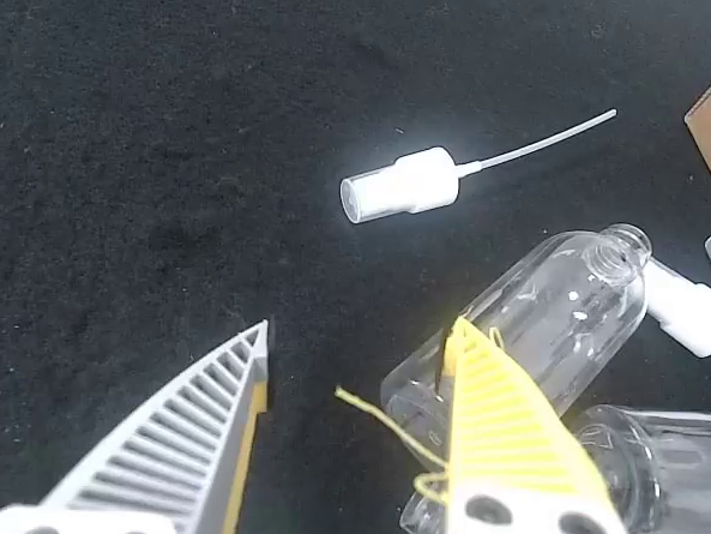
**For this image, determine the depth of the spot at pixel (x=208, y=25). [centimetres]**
It's about 27.1 cm away.

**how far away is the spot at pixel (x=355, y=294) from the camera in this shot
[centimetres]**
Maybe 20.4 cm.

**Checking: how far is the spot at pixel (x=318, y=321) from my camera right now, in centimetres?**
19.5 cm or so.

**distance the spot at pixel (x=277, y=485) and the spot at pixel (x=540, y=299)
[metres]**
The distance is about 0.101 m.

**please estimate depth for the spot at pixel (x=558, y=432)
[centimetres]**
Roughly 9.9 cm from the viewpoint.

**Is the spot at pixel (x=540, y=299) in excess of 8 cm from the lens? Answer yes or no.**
Yes

